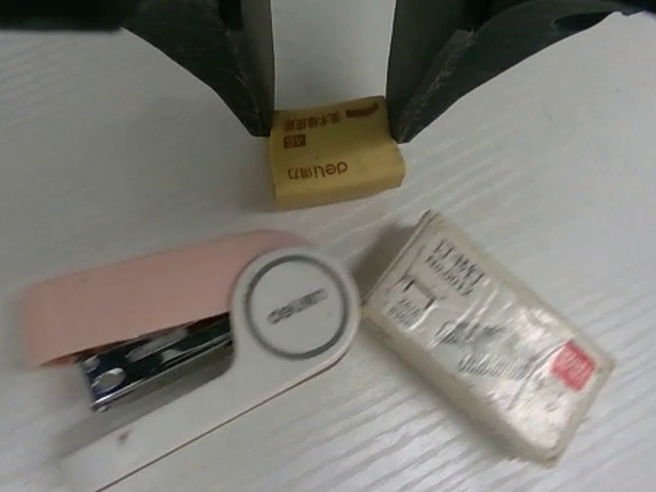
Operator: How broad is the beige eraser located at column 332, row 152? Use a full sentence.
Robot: The physical width of the beige eraser located at column 332, row 152 comes out to 3.2 cm.
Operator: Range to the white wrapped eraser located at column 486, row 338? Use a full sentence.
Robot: The range from the camera to the white wrapped eraser located at column 486, row 338 is 12.7 cm.
